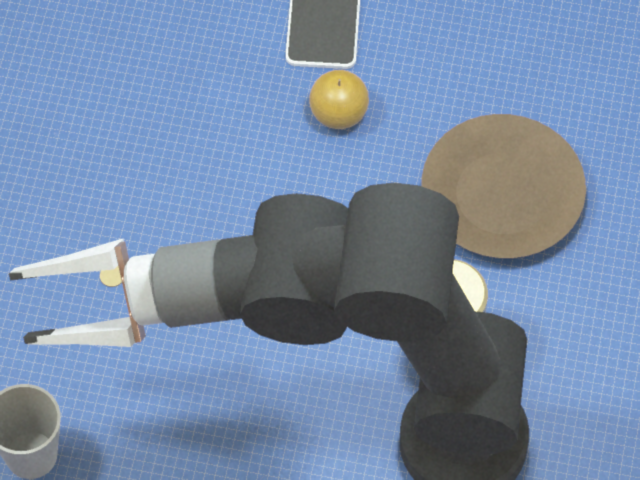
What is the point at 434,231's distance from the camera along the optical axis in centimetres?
218.2

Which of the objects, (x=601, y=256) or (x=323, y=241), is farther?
(x=601, y=256)

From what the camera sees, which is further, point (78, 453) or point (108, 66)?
point (108, 66)

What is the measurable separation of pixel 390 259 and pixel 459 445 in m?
0.313

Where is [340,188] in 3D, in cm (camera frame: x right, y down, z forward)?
(2.1, -5.3, 266.8)

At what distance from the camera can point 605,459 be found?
2529 millimetres

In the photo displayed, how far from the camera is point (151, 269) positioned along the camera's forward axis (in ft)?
7.616

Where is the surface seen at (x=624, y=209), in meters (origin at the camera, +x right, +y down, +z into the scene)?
(0.312, -0.031, 2.657)

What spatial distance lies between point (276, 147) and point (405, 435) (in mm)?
364

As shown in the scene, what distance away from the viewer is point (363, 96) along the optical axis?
2666mm

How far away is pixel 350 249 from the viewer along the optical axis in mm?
2189

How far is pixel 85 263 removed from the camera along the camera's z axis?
234.2cm

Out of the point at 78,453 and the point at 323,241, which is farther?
the point at 78,453

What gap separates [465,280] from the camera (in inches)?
98.25

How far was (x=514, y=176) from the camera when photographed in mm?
2670

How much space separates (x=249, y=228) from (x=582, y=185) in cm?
34.3

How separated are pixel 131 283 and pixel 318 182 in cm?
39.1
